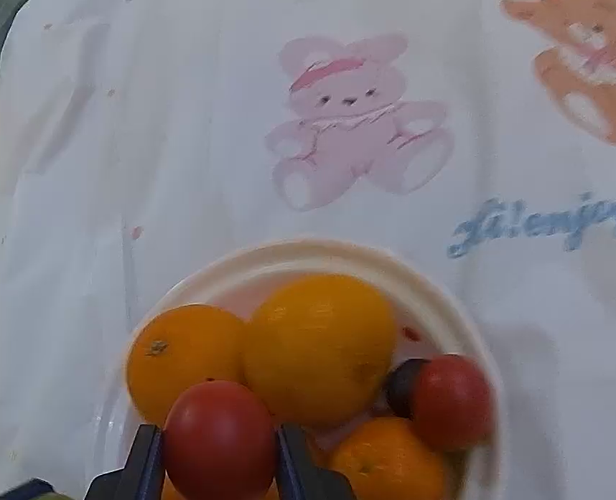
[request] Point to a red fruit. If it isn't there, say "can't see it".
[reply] (x=220, y=447)
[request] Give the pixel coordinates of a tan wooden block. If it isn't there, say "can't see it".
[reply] can't see it
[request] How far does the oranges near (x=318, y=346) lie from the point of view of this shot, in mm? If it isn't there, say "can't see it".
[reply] 151
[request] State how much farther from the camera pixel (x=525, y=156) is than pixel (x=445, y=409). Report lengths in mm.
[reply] 57
